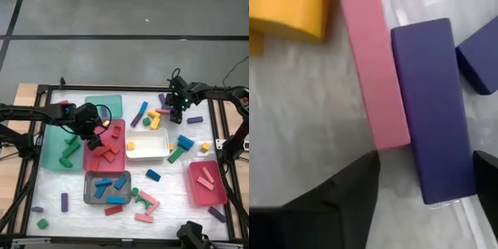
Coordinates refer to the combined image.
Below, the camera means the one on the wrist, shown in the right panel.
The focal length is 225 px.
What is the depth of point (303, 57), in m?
0.101
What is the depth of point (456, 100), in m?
0.090
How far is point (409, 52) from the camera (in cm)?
8.6
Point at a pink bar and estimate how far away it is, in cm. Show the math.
Position in the image: (377, 76)
Endpoints: (358, 76), (394, 67)
Size in the image = √((394 - 358)² + (76 - 67)²) = 37 px
True size ≈ 1.4 cm
Depth = focal length · true size / size in the image = 225 · 1.4 / 37 = 8.5 cm
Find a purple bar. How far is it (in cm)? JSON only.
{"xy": [430, 104], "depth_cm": 8.9}
